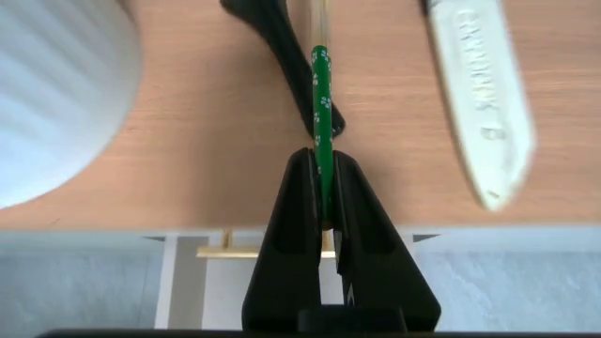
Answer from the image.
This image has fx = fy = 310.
Does the point at 403,43 appear closer to the camera than the point at 193,189 in this picture?

no

Estimate the true distance between the point at 193,189 and the point at 596,58. Answer in inches. Tell me briefly.

About 11.9in.

Give me the range from the camera to the point at 211,57. Answer in inches. Tell me briefly.

9.2in, roughly.

